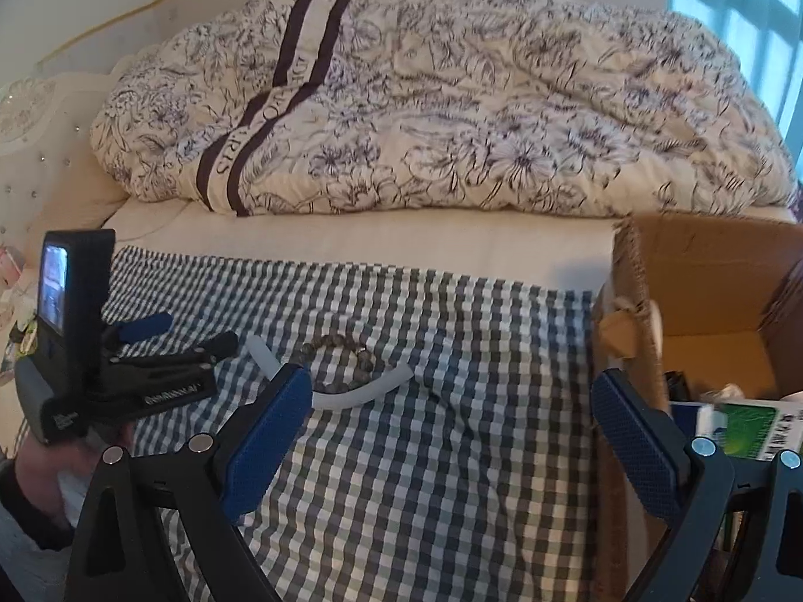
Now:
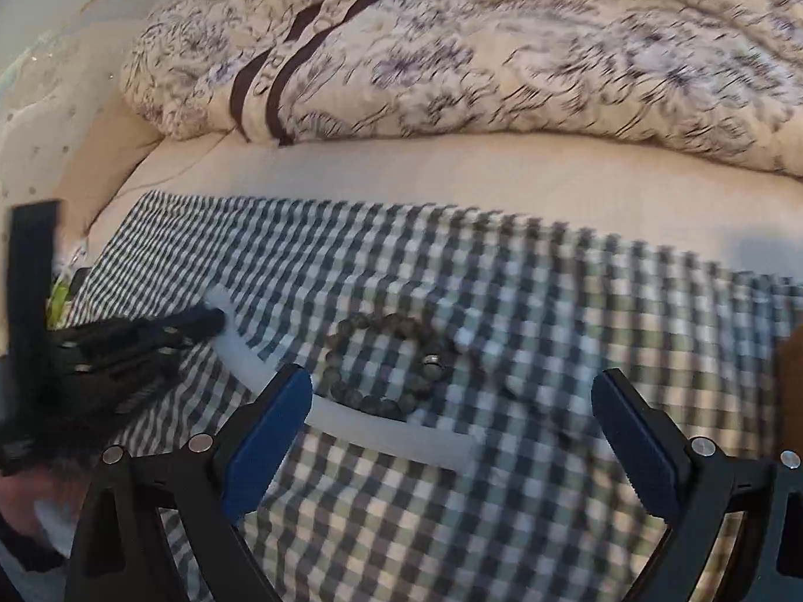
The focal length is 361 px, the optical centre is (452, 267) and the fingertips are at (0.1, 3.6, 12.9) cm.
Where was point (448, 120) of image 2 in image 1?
[363, 202]
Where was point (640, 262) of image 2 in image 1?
[500, 293]
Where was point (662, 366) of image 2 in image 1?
[513, 367]
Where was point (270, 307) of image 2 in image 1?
[245, 333]
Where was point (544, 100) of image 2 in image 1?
[427, 186]
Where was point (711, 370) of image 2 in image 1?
[547, 366]
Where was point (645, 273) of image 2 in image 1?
[503, 300]
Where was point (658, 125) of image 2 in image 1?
[509, 197]
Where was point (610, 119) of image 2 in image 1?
[473, 196]
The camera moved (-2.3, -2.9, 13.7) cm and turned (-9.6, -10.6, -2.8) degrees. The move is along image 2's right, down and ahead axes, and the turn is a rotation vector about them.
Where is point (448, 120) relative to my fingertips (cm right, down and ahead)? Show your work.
In image 1: (363, 202)
Lens distortion: too large to triangulate
Depth by eye ≈ 32.0 cm
Right of the camera ≈ -0.4 cm
Down from the camera ≈ -13.9 cm
Offset = (right, down, depth) - fingertips = (-0.4, -13.9, 32.0) - (0.1, 3.6, 12.9) = (-0.5, -17.5, 19.1) cm
Between the fingers? no
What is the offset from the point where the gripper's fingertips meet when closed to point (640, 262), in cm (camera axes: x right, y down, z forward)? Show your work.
In image 1: (500, 293)
Lens distortion: too large to triangulate
Depth by eye ≈ 20.3 cm
Right of the camera ≈ 11.6 cm
Down from the camera ≈ -0.3 cm
Offset = (right, down, depth) - fingertips = (11.6, -0.3, 20.3) - (0.1, 3.6, 12.9) = (11.5, -3.9, 7.4) cm
Between the fingers? no
